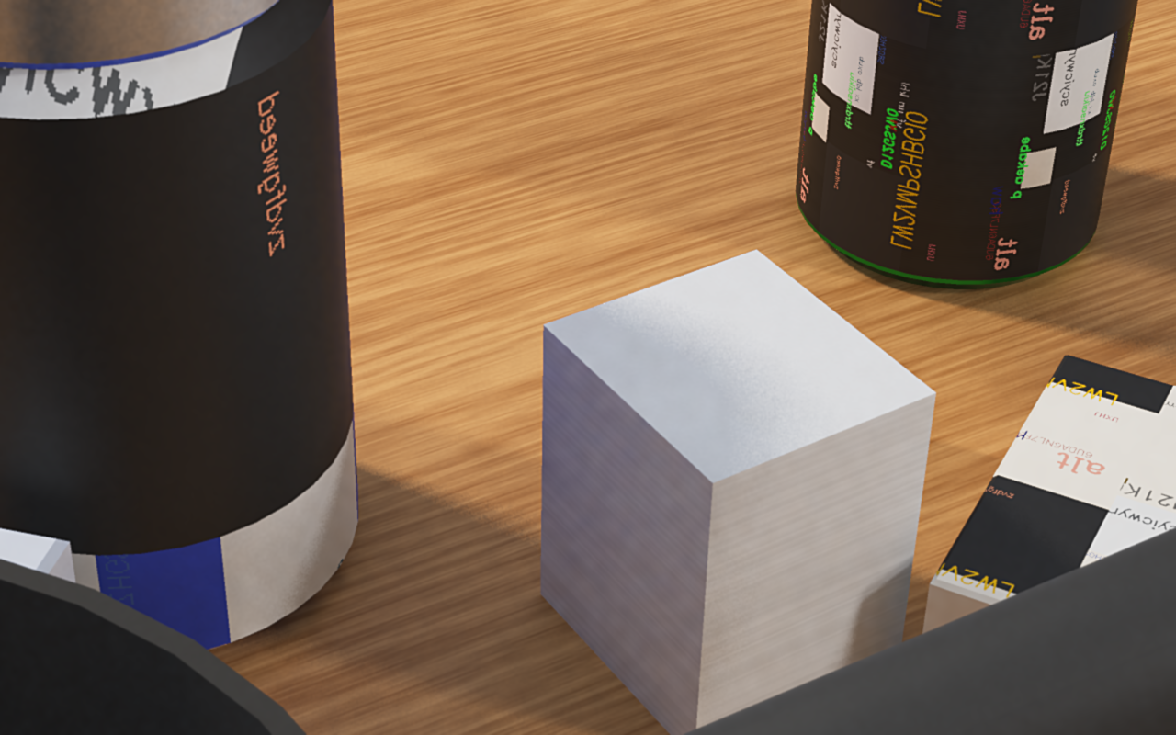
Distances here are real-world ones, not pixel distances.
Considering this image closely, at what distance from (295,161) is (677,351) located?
67 millimetres

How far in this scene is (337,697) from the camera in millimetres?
381

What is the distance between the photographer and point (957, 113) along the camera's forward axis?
0.453 m

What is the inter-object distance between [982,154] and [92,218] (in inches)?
7.85

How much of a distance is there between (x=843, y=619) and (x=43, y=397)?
132 millimetres

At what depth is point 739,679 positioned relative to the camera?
36.6cm

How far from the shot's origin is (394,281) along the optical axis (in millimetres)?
480

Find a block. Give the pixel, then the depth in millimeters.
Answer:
(727, 488), 339 millimeters

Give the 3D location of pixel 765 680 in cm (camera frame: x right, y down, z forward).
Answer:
(2.9, 5.1, 37.1)

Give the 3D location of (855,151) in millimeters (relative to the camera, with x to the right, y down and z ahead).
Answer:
(55, -44, 470)

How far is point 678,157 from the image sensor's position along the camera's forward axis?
1.716 feet

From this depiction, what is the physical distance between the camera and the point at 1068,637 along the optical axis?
238 mm

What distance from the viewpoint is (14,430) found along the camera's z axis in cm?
35.2

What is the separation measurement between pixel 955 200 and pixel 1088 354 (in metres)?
0.041

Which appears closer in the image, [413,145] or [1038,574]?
[1038,574]

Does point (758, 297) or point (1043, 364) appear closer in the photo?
point (758, 297)

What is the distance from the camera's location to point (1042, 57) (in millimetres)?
446

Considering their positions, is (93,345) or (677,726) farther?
(677,726)
